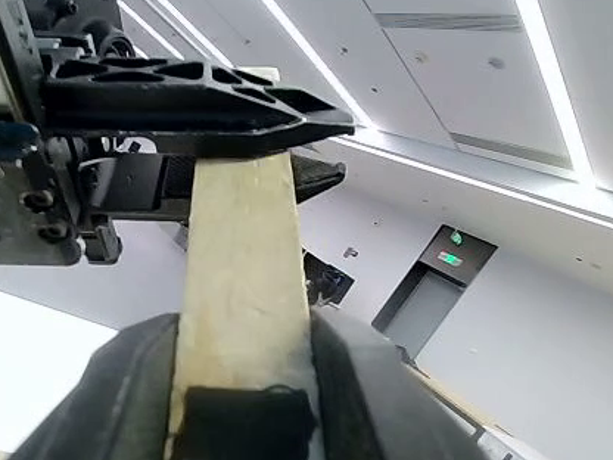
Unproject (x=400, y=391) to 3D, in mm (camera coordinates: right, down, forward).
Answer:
(13, 23, 65)

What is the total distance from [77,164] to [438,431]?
0.425 ft

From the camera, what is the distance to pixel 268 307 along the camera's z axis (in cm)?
9.3

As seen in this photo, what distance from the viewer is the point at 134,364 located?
66 mm

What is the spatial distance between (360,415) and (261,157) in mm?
79

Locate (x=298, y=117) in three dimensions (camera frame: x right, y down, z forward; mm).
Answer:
(-3, -32, 130)

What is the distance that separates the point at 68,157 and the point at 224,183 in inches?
2.14

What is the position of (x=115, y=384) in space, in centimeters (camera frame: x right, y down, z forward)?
(-2.8, 2.2, 6.1)

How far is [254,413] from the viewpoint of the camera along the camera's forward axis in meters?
0.08

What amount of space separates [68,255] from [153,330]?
78 mm

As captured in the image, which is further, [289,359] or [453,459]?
[289,359]

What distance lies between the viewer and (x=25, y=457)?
0.05 m

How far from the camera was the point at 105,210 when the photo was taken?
0.15 m

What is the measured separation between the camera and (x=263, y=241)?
10.5cm

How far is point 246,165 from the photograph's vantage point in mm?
118

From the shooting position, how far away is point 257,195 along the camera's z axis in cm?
11.4

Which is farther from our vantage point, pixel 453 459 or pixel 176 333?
pixel 176 333

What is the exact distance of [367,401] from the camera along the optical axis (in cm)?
6.2

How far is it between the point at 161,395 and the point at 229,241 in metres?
0.04

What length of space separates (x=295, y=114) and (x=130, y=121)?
1.83 inches
